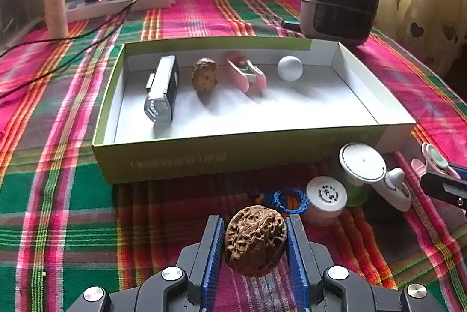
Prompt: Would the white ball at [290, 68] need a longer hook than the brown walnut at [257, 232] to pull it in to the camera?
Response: Yes

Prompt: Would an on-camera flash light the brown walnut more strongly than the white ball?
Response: Yes

